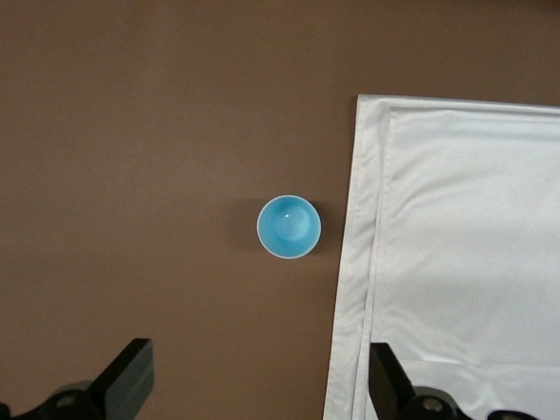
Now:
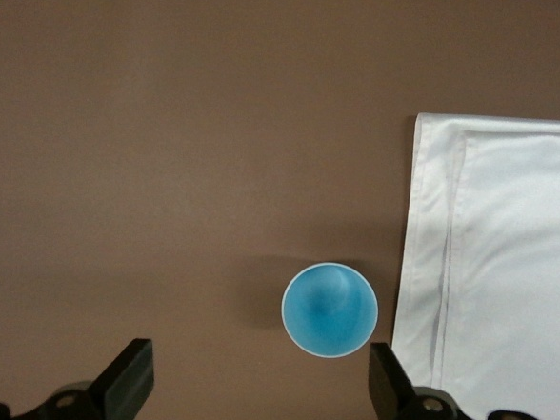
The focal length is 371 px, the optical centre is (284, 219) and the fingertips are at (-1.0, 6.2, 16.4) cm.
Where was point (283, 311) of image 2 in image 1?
[258, 229]
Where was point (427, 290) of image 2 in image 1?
[365, 222]
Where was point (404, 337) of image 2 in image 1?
[348, 255]
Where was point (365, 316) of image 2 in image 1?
[313, 229]
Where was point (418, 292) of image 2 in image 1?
[359, 224]
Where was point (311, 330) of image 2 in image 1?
[278, 241]
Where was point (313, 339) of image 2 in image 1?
[280, 247]
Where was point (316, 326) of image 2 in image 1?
[281, 238]
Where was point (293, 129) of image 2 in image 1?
[269, 106]
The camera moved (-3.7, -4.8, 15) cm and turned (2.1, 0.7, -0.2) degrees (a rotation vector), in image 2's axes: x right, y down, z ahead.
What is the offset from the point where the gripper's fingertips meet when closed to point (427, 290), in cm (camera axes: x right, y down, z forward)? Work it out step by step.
Same point in image 1: (365, 222)
Lens distortion: small
Corrected for the turn = (365, 222) rotated by (-2.1, -0.7, 0.2) degrees = (360, 236)
Disparity in x = 360 - 427 = -67 px
Pixels from centre = 360 - 284 = 76 px
Depth = (focal length × move right - pixels from centre × move ahead) / disparity = (371 × (-3.7) - 76 × 15) / (-67) = (-1372.7 - 1140) / (-67) = -2512.7 / (-67) = 37.5 cm
Right of the camera = (x - centre x) × depth / focal length = (427 - 284) × 37.5 / 371 = 14.5 cm
Down from the camera = (y - centre y) × depth / focal length = (290 - 219) × 37.5 / 371 = 7.2 cm
From the fingertips = (right, down, depth) - fingertips = (14.5, 7.2, 37.5) - (-1.0, 6.2, 16.4) = (15.5, 1.0, 21.1) cm
Would closing now pinch that exact spot? no
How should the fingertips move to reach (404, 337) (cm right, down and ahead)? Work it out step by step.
Same point in image 1: (348, 255)
Lens distortion: small
Corrected for the turn = (348, 255) rotated by (-2.1, -0.7, 0.2) degrees = (343, 269)
Disparity in y = 269 - 337 = -68 px
Pixels from centre = 269 - 219 = 50 px
Depth = (focal length × move down - pixels from centre × move ahead) / disparity = (371 × (-4.8) - 50 × 15) / (-68) = (-1780.8 - 750) / (-68) = -2530.8 / (-68) = 37.2 cm
Right of the camera ≈ 12.1 cm
Down from the camera ≈ 12.0 cm
From the fingertips = (right, down, depth) - fingertips = (12.1, 12.0, 37.2) - (-1.0, 6.2, 16.4) = (13.1, 5.8, 20.8) cm
Would closing now pinch that exact spot? no
